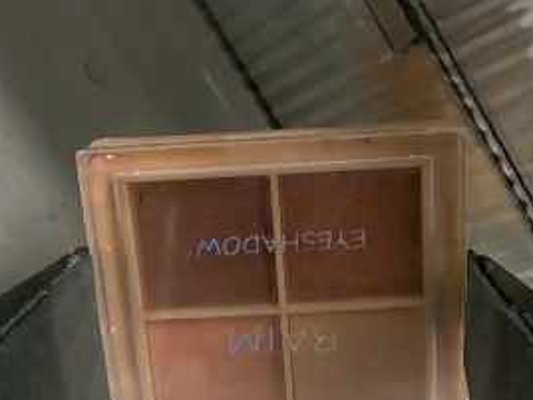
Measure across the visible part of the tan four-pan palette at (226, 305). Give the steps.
Actual span ≈ 6.7 cm
Endpoints: (98, 312), (463, 293)
Span in pixels = √((463 - 98)² + (312 - 293)²) = 365 px
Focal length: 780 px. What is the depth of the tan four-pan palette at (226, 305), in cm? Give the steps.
Depth = focal length · actual span / span in pixels = 780 · 6.7 / 365 = 14.3 cm
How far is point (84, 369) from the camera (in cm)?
13.7
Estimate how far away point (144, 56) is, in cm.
22.4
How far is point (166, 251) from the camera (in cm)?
14.1
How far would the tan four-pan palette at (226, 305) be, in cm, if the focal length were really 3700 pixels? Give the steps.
Depth = focal length · actual span / span in pixels = 3700 · 6.7 / 365 = 67.9 cm
